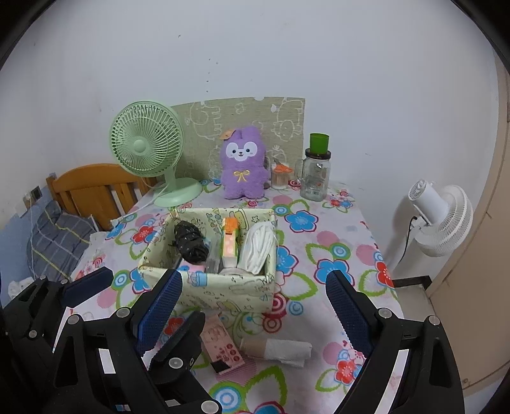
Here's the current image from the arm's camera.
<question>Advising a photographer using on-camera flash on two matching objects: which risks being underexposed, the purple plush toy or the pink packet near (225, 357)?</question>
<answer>the purple plush toy</answer>
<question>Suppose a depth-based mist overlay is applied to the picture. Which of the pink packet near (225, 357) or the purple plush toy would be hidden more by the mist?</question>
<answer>the purple plush toy</answer>
